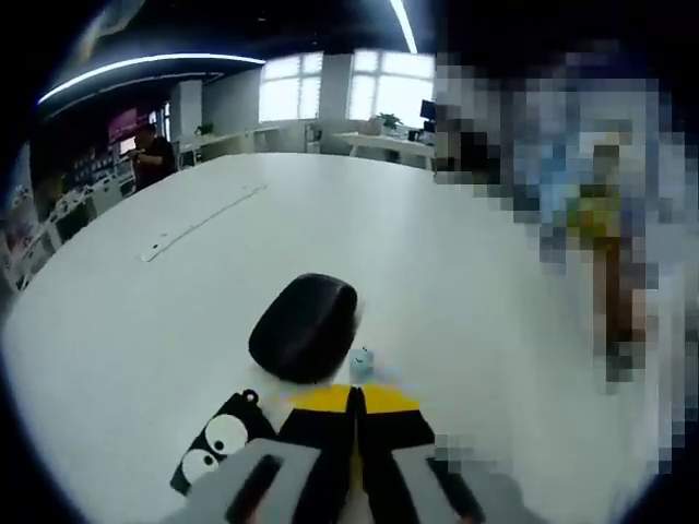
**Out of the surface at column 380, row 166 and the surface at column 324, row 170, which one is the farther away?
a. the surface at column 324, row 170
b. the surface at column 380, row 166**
b.

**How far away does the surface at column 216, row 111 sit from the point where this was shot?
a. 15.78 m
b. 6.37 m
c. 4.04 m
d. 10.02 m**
c.

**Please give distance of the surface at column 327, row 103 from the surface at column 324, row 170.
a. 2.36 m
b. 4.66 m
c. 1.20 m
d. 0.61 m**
b.

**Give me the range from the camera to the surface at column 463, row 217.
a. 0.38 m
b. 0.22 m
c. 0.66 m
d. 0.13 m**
a.

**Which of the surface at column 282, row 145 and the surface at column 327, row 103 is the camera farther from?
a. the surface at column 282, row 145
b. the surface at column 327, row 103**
a.

